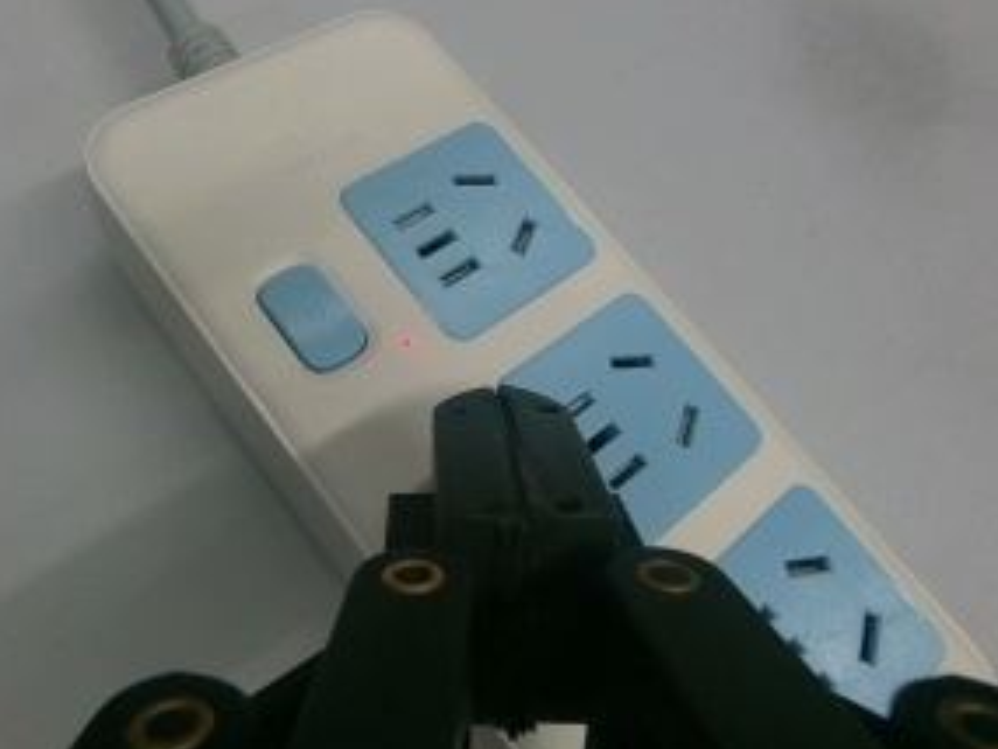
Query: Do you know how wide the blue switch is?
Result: about 1.1 centimeters
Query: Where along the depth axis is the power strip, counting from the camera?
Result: about 12.4 centimeters
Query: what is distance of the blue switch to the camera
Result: about 11.9 centimeters
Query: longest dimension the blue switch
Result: about 1.8 centimeters
